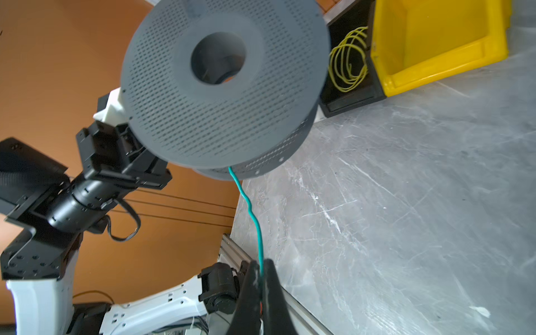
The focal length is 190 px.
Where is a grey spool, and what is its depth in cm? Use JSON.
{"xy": [209, 123], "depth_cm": 16.2}
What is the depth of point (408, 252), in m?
0.250
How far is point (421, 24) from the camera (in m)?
0.307
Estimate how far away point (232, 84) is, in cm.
16.6
